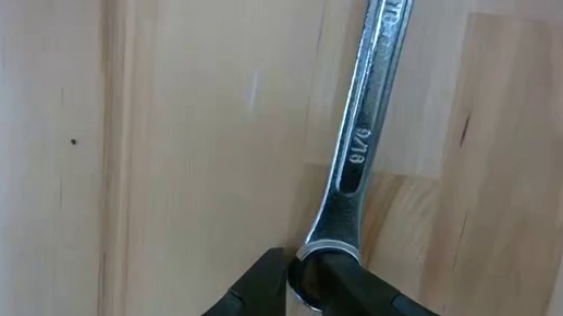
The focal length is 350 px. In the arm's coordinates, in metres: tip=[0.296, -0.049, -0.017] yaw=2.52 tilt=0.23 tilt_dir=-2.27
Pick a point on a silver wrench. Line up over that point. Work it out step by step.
Silver wrench: pixel (357, 153)
Going straight down, the gripper lands at: (303, 261)
Offset right in the picture ≈ 0.013 m
Offset up in the picture ≈ 0.033 m
Picture right, in the arm's axes = (cos(yaw), sin(yaw)) = (cos(2.52), sin(2.52)) = (-0.813, 0.582)
Picture up, in the arm's axes = (-sin(yaw), cos(yaw)) = (-0.582, -0.813)
Move = offset right × picture right + offset up × picture up = 0.013 × (-0.813, 0.582) + 0.033 × (-0.582, -0.813) = (-0.030, -0.019) m
Goal = tip + move = (0.296, -0.049) + (-0.030, -0.019) = (0.266, -0.068) m
Length of the move = √((-0.030)² + (-0.019)²) = 0.036 m
Lined up before the move (within 0.02 m)? 0.036 ≥ 0.02, so no
